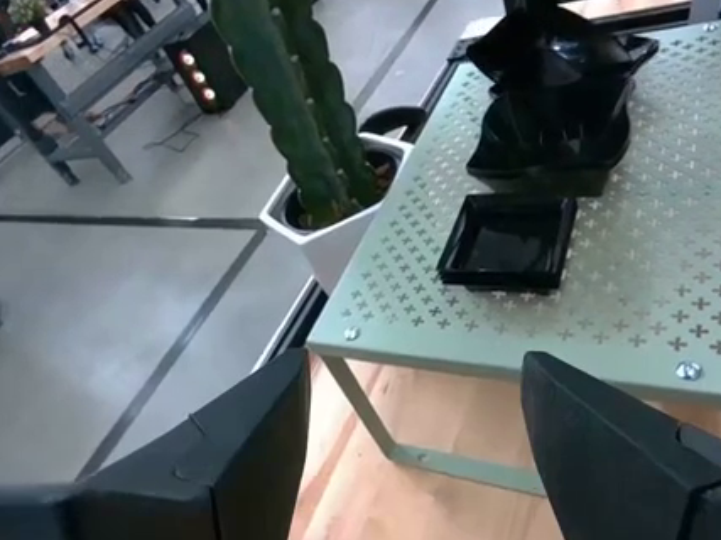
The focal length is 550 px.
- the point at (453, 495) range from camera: 38 cm
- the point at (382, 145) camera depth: 48 cm
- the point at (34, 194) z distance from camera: 390 cm
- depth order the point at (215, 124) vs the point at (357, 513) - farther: the point at (215, 124)
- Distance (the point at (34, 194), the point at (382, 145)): 414 cm
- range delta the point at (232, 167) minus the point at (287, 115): 256 cm
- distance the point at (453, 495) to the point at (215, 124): 348 cm
